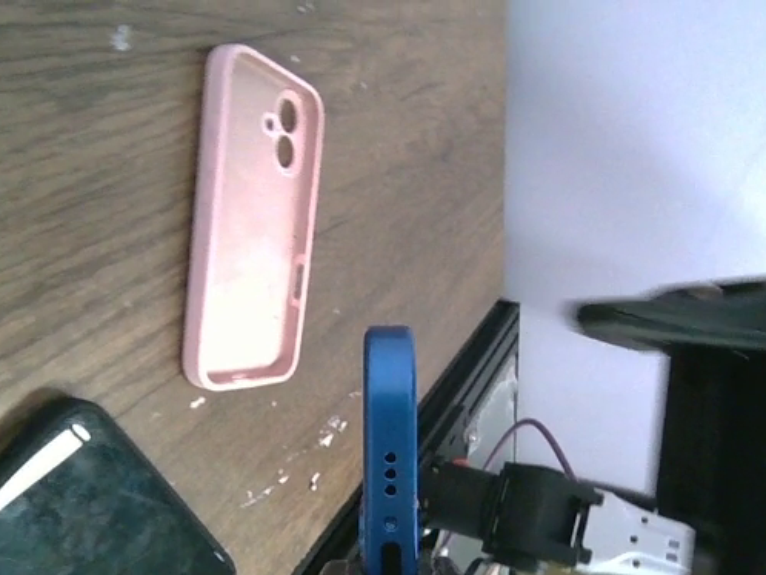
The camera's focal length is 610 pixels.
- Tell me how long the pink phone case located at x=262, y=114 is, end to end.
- approximately 154 millimetres
